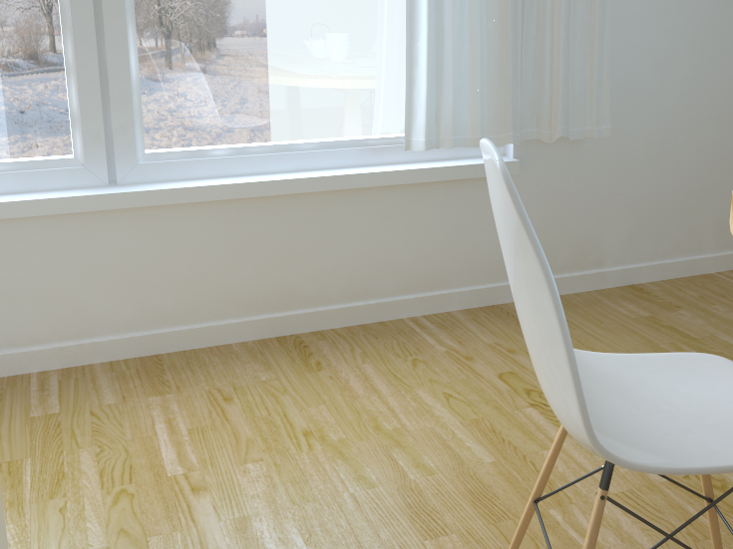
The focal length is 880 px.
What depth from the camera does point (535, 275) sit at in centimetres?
121

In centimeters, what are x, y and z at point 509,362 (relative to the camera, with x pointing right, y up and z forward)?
(45, -27, 276)

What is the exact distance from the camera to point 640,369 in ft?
5.18

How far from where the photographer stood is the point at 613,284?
11.2 feet

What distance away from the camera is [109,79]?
2641 mm

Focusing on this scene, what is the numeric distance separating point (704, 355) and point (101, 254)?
1830 mm

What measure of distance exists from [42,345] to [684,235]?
94.8 inches

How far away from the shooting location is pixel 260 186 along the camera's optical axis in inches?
110

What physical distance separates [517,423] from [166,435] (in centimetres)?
92

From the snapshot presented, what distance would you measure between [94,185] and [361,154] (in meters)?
0.87

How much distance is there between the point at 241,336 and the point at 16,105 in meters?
0.99

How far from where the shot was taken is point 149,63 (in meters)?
2.70

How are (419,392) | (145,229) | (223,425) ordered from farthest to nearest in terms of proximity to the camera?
(145,229) > (419,392) > (223,425)

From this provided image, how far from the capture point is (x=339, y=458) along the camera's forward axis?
7.29 ft

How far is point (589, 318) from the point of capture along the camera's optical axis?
10.2ft

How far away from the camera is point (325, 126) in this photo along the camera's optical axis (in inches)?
116

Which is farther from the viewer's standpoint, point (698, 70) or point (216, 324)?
point (698, 70)

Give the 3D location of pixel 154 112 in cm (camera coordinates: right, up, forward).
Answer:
(-66, 51, 275)

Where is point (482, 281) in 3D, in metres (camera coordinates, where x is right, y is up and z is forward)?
(0.42, -0.02, 3.22)

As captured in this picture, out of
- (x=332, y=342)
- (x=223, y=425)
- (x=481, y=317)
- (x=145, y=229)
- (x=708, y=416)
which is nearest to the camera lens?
(x=708, y=416)

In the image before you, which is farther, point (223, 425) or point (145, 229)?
point (145, 229)

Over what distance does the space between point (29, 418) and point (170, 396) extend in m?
0.37
